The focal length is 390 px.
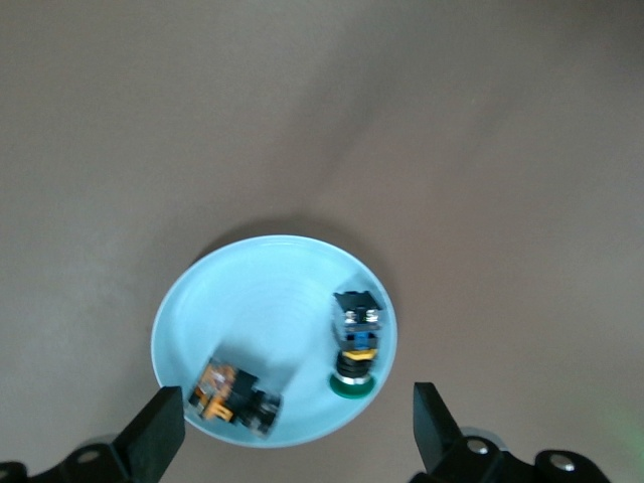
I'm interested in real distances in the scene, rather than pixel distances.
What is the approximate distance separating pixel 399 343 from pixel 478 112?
0.195 m

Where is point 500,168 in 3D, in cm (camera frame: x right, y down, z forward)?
(13.5, -6.0, 30.0)

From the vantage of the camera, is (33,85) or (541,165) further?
(541,165)

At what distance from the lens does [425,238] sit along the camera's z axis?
0.308 metres

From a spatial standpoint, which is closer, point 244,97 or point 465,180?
point 244,97

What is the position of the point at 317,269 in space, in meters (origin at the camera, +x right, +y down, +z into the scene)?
(-0.006, 0.018, 0.299)

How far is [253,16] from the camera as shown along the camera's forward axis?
0.243 metres

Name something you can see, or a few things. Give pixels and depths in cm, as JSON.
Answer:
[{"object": "orange switch", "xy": [233, 395], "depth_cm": 29.3}, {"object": "green cap", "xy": [352, 387], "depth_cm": 30.8}, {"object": "light blue plate", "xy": [253, 303], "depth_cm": 30.1}]

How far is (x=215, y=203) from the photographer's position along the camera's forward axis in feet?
0.900

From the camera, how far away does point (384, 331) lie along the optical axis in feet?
1.023

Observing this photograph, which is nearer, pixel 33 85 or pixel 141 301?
pixel 33 85

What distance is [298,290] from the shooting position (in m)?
0.303

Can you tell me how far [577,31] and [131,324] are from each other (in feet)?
1.279

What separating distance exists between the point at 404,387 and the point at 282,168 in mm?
222

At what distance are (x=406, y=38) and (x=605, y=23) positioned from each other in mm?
149

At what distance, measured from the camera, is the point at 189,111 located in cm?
25.3

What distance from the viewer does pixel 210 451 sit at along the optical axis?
339 mm

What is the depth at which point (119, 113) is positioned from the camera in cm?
24.7
